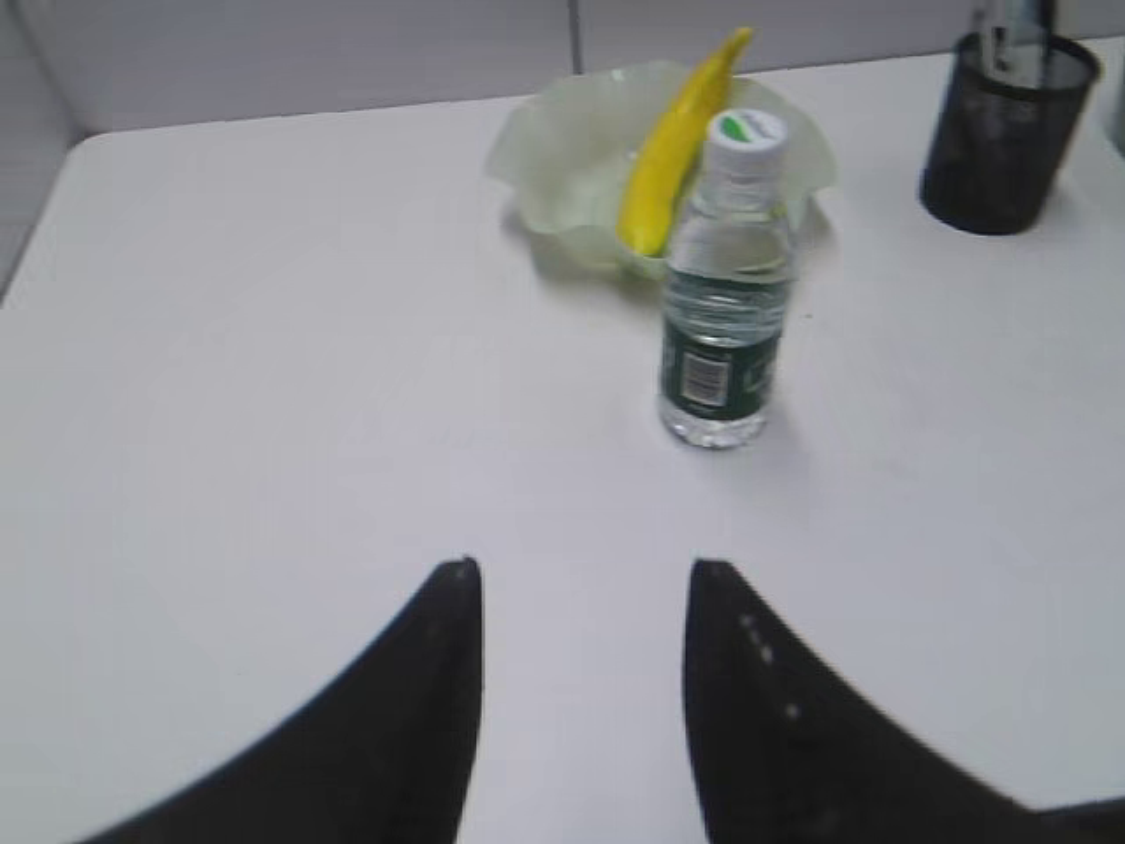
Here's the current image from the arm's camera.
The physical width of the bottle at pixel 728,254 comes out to 56mm.
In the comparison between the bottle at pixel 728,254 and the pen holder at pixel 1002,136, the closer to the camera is the bottle.
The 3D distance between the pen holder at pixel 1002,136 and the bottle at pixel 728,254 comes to 265mm.
